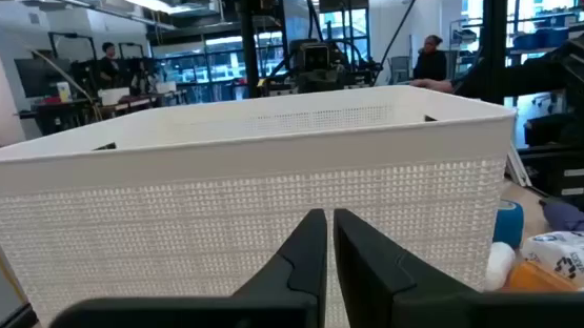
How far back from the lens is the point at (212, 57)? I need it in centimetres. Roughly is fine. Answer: 523 centimetres
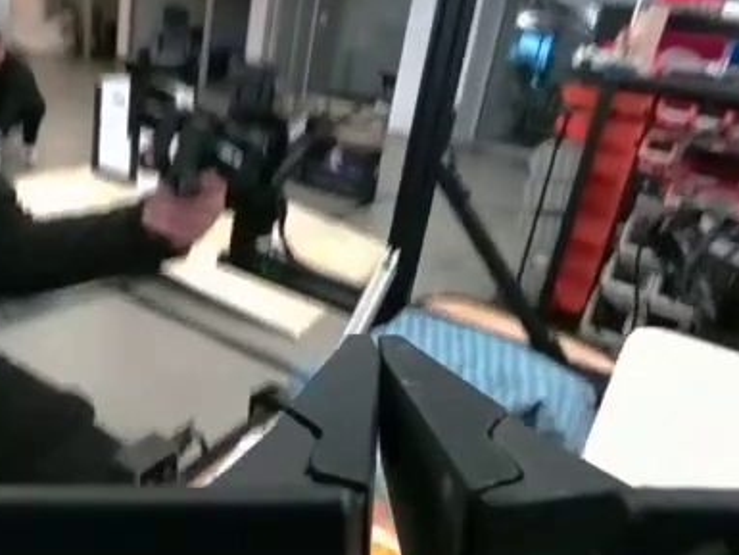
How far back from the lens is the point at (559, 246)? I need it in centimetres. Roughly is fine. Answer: 252 centimetres
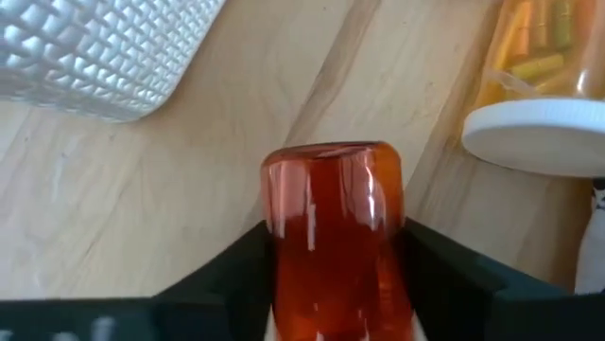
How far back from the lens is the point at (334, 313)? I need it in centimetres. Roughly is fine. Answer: 8 centimetres
